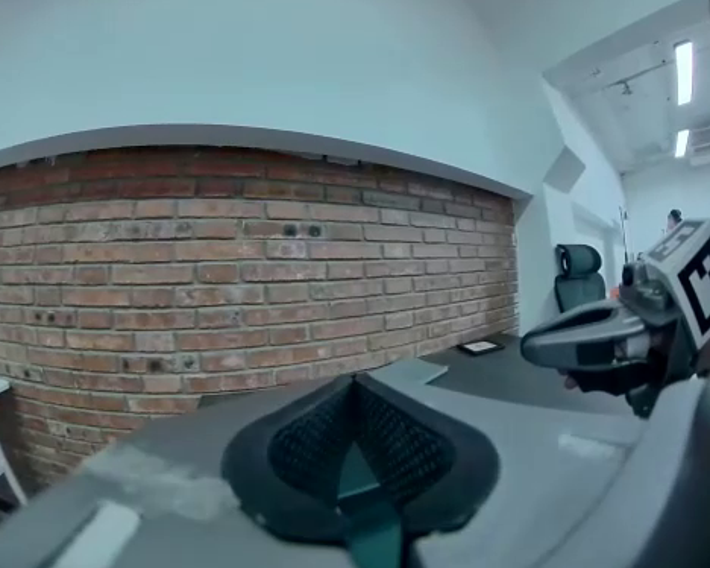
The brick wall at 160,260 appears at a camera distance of eighteen inches.
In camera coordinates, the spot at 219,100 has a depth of fifteen inches.
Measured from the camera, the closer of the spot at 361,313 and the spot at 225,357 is the spot at 225,357.
